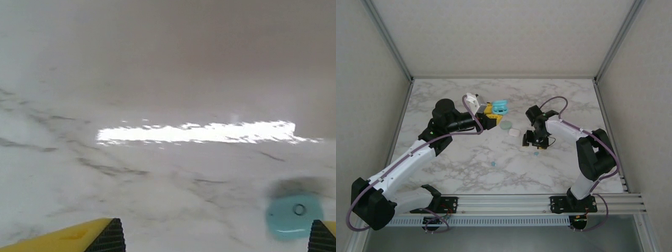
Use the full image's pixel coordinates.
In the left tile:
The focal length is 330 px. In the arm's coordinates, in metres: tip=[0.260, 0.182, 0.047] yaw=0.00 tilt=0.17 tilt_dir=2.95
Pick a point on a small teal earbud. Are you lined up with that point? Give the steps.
Small teal earbud: pixel (295, 216)
Spot straight below the gripper: (234, 163)
Gap right in the picture ≈ 0.024 m
Gap up in the picture ≈ -0.013 m
Picture right, in the arm's axes = (cos(yaw), sin(yaw)) = (cos(0.00), sin(0.00)) = (1.000, 0.000)
Picture up, in the arm's axes = (-sin(yaw), cos(yaw)) = (0.000, 1.000)
Move = gap right × picture right + gap up × picture up = 0.024 × (1.000, 0.000) + (-0.013) × (0.000, 1.000) = (0.024, -0.013) m
Target = tip + move = (0.260, 0.182) + (0.024, -0.013) = (0.284, 0.169) m
Length of the move = √(0.024² + (-0.013)²) = 0.027 m
Lined up (within 0.02 m)? 0.027 ≥ 0.02, so no
